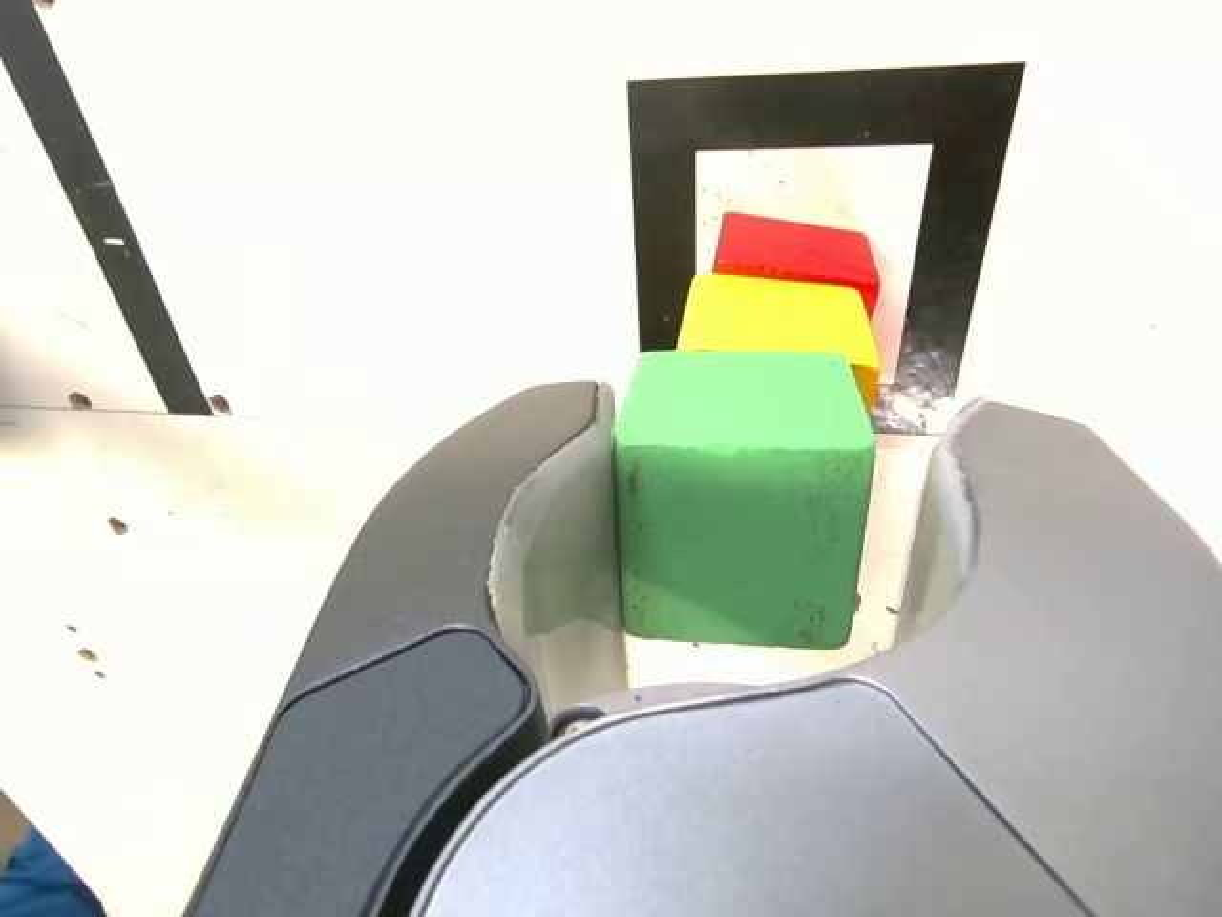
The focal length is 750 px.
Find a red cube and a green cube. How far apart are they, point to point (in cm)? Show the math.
Red cube: at (757, 247), depth: about 18.8 cm
Green cube: at (753, 516), depth: about 10.3 cm
Difference in the image plane: about 6.4 cm
Depth difference = 18.8 - 10.3 = 8.5 cm
Total distance = sqrt(difference in the image plane^2 + depth difference^2) = sqrt(6.4^2 + 8.5^2) = 10.6 cm
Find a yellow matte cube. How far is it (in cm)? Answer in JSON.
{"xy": [736, 314], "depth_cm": 16.5}
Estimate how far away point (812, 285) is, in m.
0.176
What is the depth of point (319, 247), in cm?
24.0
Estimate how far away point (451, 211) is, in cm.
22.6
